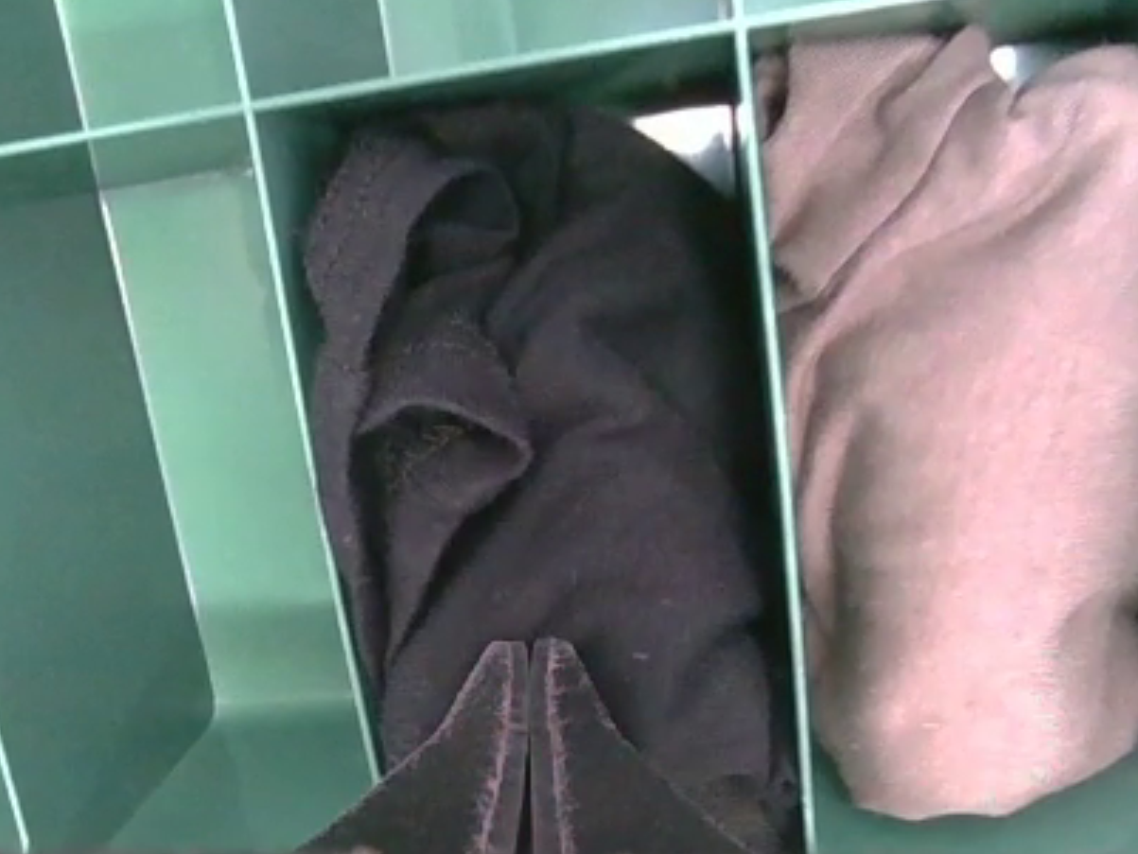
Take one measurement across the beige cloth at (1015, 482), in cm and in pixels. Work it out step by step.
Real size: about 10.3 cm
Endpoints: (976, 32), (1043, 795)
Size in pixels = sqrt((1043 - 976)^2 + (795 - 32)^2) = 766 px
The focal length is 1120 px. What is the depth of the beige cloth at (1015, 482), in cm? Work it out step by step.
Distance from the camera = focal length * real size / size in pixels = 1120 * 10.3 / 766 = 15.1 cm
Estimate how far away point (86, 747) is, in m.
0.188
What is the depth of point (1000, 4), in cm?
13.1
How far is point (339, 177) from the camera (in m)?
0.139
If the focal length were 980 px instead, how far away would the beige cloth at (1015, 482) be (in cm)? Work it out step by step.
Distance from the camera = focal length * real size / size in pixels = 980 * 10.3 / 766 = 13.2 cm
